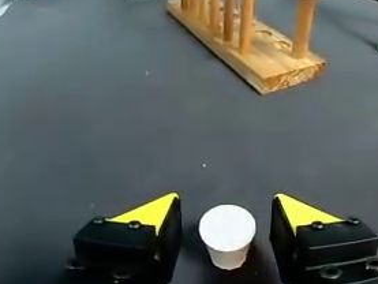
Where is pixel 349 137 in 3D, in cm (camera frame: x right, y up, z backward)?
(10.6, 0.0, -17.0)

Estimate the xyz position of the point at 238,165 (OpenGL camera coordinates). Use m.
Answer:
(0.028, -0.014, -0.163)

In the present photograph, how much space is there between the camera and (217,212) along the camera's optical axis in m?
0.107

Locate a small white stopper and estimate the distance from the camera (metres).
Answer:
[225, 238], 0.098 metres

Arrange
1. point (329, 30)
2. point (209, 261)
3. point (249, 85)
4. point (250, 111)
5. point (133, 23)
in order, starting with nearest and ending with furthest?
point (209, 261)
point (250, 111)
point (249, 85)
point (329, 30)
point (133, 23)

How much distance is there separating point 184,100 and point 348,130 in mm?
121

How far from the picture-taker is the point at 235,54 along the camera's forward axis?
23.5 cm

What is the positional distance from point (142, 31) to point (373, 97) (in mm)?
260

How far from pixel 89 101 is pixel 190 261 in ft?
0.493

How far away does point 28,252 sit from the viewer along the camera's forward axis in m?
0.129

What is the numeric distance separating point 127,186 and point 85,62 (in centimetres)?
17.1

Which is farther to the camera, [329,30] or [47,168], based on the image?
[329,30]

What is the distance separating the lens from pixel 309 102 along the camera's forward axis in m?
0.202

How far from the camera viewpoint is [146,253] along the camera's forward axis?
0.266 feet

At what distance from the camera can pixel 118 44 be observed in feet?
0.983

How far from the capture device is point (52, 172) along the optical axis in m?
0.167

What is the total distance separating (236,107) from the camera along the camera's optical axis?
205 millimetres

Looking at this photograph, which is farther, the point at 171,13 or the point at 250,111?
the point at 171,13
